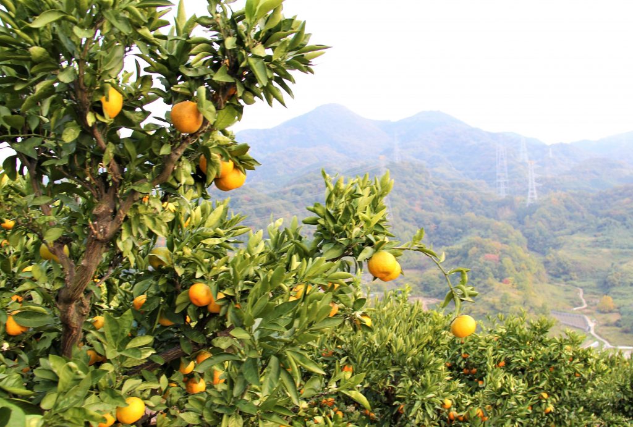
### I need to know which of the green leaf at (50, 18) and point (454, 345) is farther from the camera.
Point (454, 345) is the more distant one.

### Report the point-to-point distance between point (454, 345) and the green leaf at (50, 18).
Around 115.5 cm.

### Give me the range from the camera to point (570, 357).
It's 133.8 cm away.

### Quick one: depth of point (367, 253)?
110.3 cm from the camera.

